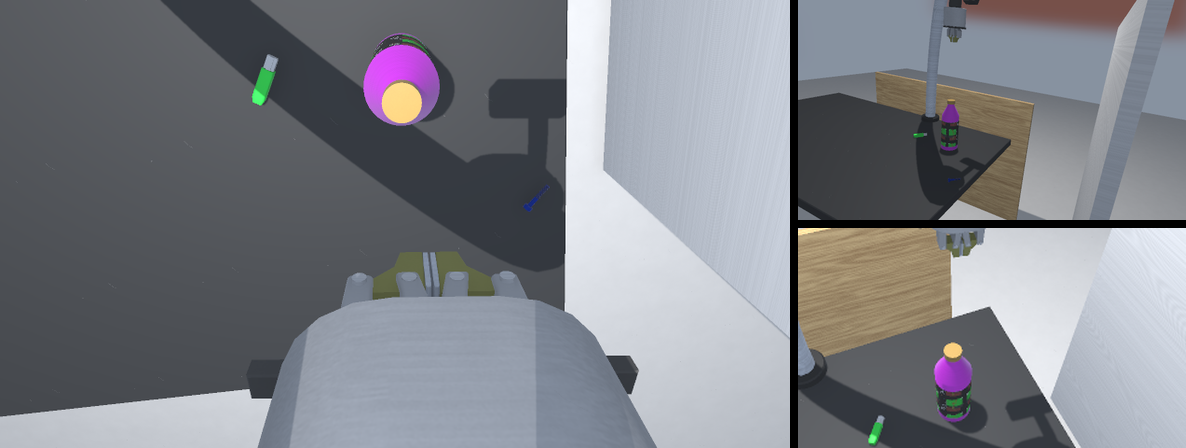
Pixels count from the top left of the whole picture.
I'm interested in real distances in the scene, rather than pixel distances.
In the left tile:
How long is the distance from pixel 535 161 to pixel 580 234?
93.4cm

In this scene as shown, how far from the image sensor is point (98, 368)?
0.732m

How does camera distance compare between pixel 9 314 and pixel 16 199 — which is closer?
pixel 16 199

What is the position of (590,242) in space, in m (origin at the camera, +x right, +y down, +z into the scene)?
(0.600, 0.056, 1.419)

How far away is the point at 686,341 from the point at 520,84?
4.872 feet

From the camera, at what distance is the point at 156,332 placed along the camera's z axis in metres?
0.697

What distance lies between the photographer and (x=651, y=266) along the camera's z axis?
1457 millimetres

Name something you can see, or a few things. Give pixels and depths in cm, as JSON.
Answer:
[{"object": "bottle", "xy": [401, 71], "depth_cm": 36.4}, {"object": "plug", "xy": [265, 80], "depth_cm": 51.4}, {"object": "bolt", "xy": [535, 199], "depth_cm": 58.2}]

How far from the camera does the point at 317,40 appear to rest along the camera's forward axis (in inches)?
19.98

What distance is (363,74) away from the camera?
523 millimetres

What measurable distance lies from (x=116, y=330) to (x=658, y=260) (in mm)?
1457

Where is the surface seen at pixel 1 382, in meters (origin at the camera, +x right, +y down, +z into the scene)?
(-0.636, 0.256, 0.747)

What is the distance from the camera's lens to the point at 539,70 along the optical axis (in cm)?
51.9

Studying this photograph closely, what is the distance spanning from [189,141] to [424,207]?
0.301m

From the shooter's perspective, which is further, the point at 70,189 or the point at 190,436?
the point at 190,436

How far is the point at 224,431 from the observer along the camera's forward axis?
71.82 inches

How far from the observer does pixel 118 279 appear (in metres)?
0.654
